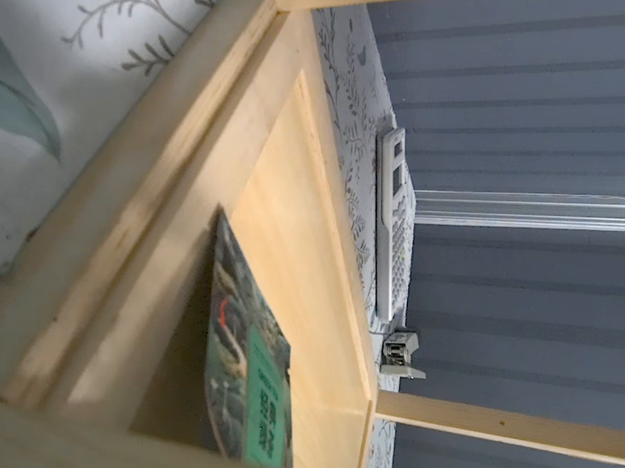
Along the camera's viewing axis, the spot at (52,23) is 105 mm out.
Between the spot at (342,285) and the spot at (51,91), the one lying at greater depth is the spot at (342,285).
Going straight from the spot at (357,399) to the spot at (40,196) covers 266 mm.
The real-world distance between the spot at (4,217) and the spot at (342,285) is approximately 198 mm.
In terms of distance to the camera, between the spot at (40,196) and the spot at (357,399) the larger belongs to the spot at (357,399).
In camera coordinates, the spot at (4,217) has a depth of 96 mm.
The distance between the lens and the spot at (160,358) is 107 mm.
